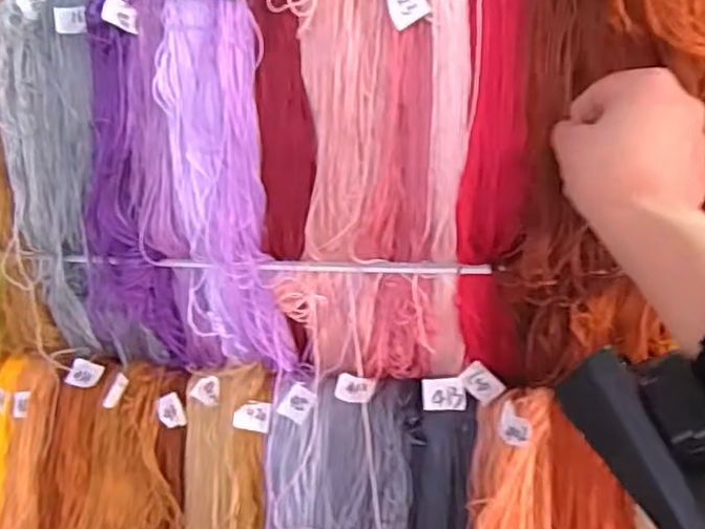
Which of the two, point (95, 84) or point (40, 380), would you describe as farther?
point (40, 380)

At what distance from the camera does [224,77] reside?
17.12 inches

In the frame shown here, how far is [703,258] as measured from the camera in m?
0.246

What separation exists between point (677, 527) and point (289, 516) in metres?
0.286

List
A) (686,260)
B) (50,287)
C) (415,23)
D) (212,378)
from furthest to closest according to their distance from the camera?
(50,287)
(212,378)
(415,23)
(686,260)

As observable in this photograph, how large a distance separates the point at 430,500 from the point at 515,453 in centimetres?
6.3

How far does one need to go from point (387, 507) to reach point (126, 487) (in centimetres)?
21.1

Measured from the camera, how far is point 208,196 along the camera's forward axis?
1.512 feet

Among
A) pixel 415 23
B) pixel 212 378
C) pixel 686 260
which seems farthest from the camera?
pixel 212 378

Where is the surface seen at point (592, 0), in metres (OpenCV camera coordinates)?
(0.125, -0.139, 0.354)

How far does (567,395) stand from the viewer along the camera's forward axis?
25.7 centimetres

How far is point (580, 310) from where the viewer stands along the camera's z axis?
1.292ft

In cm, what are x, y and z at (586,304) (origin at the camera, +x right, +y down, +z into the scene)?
(13.6, 2.4, 39.4)

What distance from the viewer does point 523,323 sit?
1.364ft

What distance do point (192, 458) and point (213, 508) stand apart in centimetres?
4.0

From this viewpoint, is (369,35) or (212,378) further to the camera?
(212,378)

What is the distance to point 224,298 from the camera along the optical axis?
1.583 feet

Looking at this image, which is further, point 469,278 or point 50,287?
point 50,287

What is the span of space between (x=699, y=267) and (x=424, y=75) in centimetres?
21.6

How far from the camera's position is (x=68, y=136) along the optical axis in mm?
493

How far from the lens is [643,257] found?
27.0 centimetres

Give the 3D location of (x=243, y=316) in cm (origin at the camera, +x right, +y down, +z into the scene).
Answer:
(-7.8, 3.7, 47.5)

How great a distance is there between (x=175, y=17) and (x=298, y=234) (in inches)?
6.50
